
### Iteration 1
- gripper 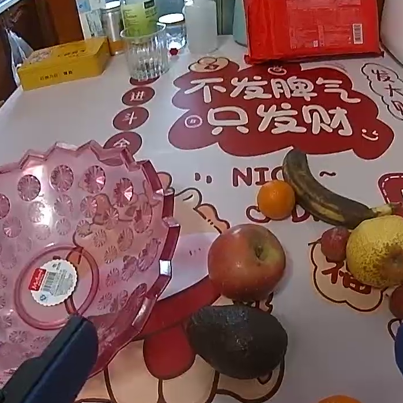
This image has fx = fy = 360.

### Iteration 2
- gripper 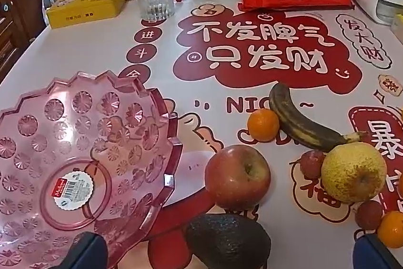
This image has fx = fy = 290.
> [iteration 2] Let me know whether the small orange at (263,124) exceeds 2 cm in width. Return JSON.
{"result": true}
